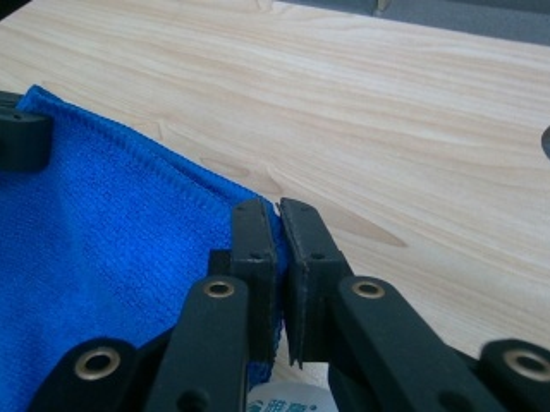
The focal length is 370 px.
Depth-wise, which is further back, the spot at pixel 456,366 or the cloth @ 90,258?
The cloth @ 90,258 sits farther back.
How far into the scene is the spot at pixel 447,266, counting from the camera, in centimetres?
I'd estimate 18.6 cm.
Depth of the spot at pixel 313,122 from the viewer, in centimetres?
Close to 25.1 cm.
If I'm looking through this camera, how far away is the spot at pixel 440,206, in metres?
About 0.205 m.
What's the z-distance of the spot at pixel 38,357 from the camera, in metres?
About 0.111 m from the camera.
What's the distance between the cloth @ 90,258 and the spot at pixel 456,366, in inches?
~4.2 in
